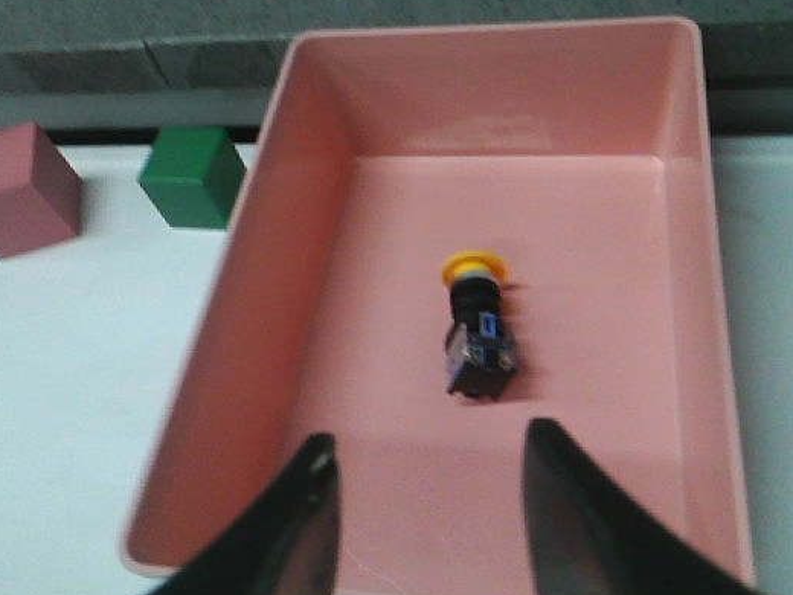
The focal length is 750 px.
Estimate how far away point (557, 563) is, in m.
0.096
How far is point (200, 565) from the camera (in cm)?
8.3
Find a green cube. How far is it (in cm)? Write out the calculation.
Pixel: (191, 177)
Edges: (191, 128), (191, 226)
Apparent span = 226 - 128 = 98 px
Physical span ≈ 6.7 cm
Depth = focal length * physical span / apparent span = 750 * 6.7 / 98 = 51.3 cm
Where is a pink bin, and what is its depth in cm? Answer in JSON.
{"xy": [543, 144], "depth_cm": 50.2}
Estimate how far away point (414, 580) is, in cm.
36.7
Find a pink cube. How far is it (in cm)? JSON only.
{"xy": [14, 189], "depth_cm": 50.2}
